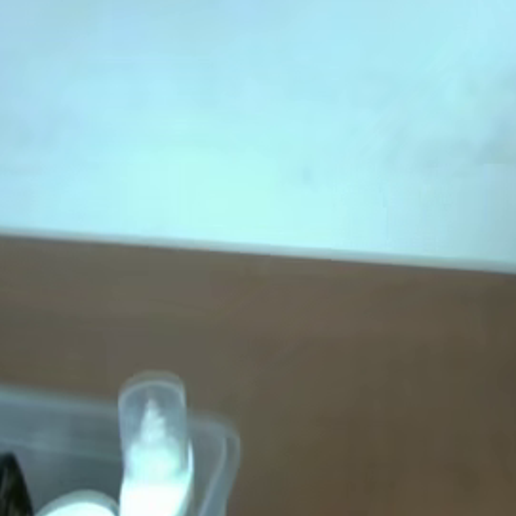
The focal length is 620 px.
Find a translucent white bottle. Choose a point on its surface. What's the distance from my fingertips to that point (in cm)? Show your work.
Where the fingertips would meet: pixel (324, 487), depth ≈ 9.5 cm
Translucent white bottle: pixel (155, 490), depth ≈ 26.7 cm
Ahead = object depth - fingertip depth = 26.7 - 9.5 = 17.2 cm
Right of the fingertips ≈ -7.4 cm
Down from the fingertips ≈ 6.5 cm
Total distance = √(ahead² + right² + down²) = √(17.2² + (-7.4)² + 6.5²) = 19.8 cm
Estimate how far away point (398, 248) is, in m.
0.69
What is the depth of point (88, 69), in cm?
62.5
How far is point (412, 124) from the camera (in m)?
0.62
